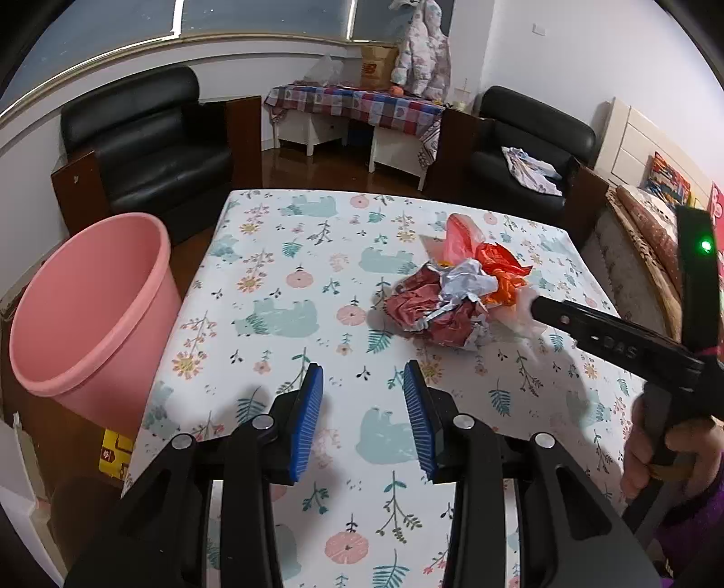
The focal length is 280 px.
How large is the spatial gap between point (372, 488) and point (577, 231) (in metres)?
1.44

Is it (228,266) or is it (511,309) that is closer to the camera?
(511,309)

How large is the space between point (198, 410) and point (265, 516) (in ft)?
0.44

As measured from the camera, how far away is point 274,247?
26.4cm

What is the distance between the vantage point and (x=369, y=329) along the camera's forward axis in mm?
214

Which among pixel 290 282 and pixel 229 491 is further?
pixel 290 282

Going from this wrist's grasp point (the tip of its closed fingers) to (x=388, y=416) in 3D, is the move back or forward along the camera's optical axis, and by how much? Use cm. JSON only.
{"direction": "forward", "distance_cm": 3.6}

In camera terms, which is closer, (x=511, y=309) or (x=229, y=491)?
(x=229, y=491)

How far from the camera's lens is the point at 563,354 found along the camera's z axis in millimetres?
214

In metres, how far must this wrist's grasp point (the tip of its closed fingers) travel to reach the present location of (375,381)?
0.06

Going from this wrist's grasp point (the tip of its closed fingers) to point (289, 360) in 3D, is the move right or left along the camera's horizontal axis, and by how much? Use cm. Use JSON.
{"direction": "left", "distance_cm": 5.1}

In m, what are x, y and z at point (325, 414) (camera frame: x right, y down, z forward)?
(-0.023, 0.073, 0.163)

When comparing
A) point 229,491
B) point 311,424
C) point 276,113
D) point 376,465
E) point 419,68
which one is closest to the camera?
point 229,491

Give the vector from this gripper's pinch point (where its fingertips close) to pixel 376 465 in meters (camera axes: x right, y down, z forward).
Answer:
(0.008, 0.063, 0.012)

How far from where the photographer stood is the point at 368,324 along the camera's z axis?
217 millimetres

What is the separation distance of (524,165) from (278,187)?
51.04 inches

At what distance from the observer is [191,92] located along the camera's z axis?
0.95 meters

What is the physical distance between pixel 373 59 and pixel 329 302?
193.4 centimetres

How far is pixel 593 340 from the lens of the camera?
0.390ft

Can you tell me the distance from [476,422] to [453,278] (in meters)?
0.14

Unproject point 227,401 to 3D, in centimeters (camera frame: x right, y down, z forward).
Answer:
(-8.7, 6.7, 15.6)

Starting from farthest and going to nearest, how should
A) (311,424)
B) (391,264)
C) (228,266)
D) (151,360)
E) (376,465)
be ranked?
(391,264)
(228,266)
(151,360)
(376,465)
(311,424)

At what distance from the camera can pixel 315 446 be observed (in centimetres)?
14.7

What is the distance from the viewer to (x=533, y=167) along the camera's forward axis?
1.13 m

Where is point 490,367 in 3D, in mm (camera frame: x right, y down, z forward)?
(101, 55, 199)

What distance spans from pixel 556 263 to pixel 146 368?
1.590 feet

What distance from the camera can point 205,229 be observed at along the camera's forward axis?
1052 mm
